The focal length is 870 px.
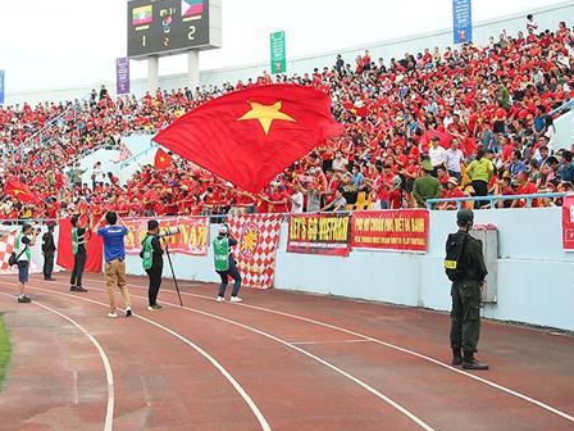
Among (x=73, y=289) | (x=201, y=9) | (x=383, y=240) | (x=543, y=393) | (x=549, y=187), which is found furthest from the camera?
(x=201, y=9)

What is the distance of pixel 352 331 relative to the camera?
52.4 feet

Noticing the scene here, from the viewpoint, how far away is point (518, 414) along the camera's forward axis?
31.0 ft

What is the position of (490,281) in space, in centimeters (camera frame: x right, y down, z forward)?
(381, 123, 1730)

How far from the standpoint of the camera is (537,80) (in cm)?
2509

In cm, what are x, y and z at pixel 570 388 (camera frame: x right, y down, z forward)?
(327, 199, 1082)

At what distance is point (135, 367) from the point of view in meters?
12.4

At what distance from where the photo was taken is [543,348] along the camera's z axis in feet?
45.5

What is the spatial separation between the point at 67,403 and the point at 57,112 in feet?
144

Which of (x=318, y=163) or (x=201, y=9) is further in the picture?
(x=201, y=9)

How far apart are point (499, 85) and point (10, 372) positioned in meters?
19.0

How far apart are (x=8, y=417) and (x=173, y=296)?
13.9 metres

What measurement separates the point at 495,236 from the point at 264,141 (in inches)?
284

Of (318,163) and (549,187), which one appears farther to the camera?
(318,163)

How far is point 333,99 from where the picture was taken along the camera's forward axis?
118ft

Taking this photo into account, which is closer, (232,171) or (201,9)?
(232,171)

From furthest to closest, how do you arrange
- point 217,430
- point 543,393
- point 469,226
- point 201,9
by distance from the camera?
point 201,9
point 469,226
point 543,393
point 217,430

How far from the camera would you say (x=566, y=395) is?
1039 centimetres

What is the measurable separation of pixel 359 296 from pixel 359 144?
7667mm

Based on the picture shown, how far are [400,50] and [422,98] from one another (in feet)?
32.1

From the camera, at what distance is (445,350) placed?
45.1 feet

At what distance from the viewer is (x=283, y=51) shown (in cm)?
4325

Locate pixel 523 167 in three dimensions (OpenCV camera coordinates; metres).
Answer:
(4.82, -1.02, 18.68)
